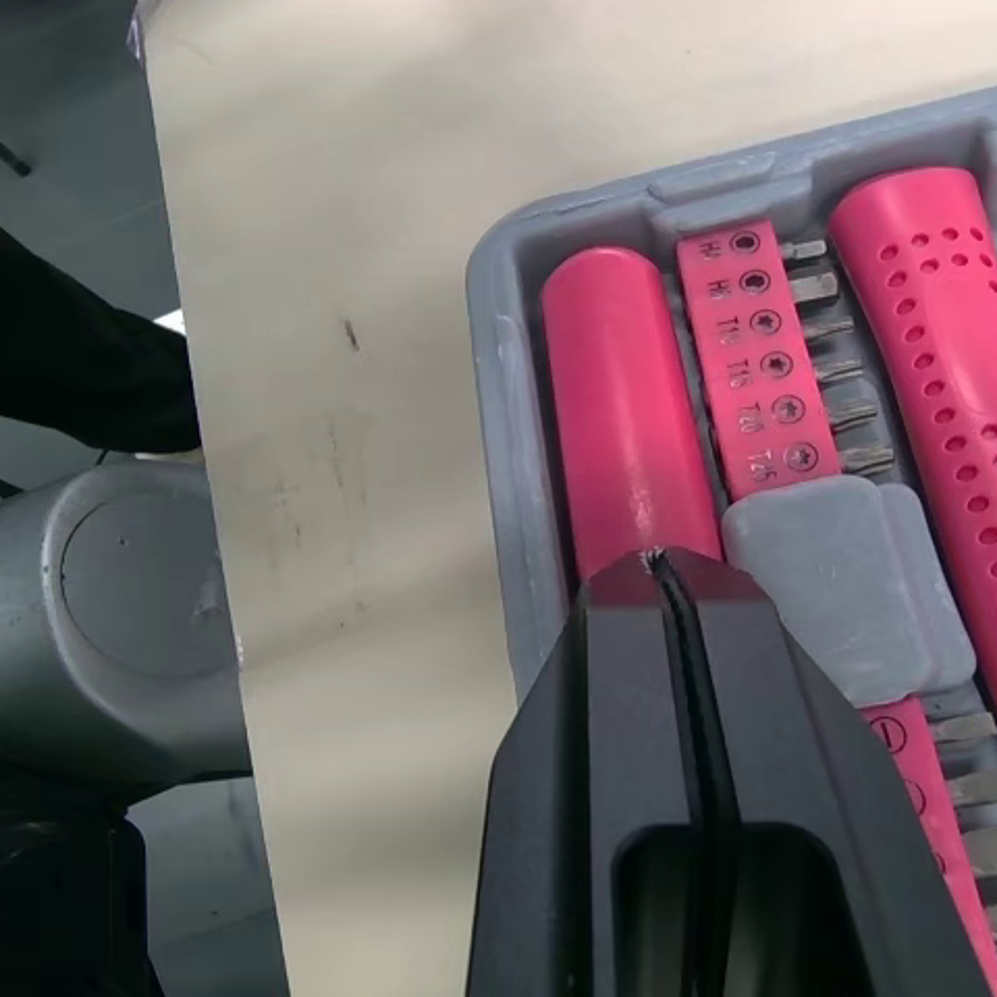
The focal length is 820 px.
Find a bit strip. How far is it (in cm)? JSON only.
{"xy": [771, 354], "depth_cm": 12.4}
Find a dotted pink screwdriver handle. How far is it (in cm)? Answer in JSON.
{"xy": [987, 476], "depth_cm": 11.1}
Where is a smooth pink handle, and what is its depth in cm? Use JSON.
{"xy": [622, 418], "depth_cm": 11.7}
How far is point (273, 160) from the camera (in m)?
0.166
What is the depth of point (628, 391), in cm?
11.8
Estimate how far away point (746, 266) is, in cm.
12.9
